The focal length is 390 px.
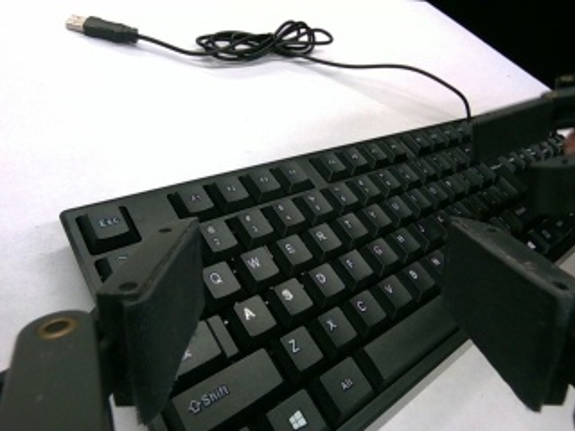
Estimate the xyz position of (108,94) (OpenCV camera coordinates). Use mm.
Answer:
(-109, -74, 239)

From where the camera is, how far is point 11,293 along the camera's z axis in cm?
14.6

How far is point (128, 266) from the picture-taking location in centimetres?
7.8

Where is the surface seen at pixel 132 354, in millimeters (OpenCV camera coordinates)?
(-27, 24, 69)

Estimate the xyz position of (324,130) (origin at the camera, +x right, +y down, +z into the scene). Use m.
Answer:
(0.027, -0.063, 0.286)

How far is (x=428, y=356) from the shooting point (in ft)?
0.549

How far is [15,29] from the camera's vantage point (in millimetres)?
252

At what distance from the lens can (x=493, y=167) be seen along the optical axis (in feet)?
0.937

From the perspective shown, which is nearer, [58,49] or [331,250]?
[331,250]

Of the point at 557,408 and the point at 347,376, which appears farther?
the point at 557,408

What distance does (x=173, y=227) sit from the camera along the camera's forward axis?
0.322 ft

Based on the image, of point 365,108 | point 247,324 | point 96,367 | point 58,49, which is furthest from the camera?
point 365,108

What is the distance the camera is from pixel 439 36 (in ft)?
1.725

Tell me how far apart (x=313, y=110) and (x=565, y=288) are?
25.5 cm

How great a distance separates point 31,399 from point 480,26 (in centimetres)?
79.8

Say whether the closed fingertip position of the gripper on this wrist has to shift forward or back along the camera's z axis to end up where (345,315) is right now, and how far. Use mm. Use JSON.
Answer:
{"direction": "forward", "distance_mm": 55}

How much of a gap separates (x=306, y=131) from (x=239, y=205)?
0.114 m

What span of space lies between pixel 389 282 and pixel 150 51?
0.236m

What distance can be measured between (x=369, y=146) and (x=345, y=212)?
62 millimetres

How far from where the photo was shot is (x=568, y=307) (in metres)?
0.062

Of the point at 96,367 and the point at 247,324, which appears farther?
the point at 247,324

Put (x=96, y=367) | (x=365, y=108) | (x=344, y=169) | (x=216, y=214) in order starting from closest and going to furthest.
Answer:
(x=96, y=367), (x=216, y=214), (x=344, y=169), (x=365, y=108)

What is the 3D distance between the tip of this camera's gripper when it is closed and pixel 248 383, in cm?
5.9

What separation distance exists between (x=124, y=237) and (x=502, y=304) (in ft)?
0.436

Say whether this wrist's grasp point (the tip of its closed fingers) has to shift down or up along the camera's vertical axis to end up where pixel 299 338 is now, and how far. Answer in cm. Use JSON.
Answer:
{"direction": "down", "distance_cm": 3.9}

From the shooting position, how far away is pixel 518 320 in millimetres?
71

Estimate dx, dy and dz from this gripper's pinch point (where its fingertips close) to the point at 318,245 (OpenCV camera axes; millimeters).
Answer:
(3, 6, 68)
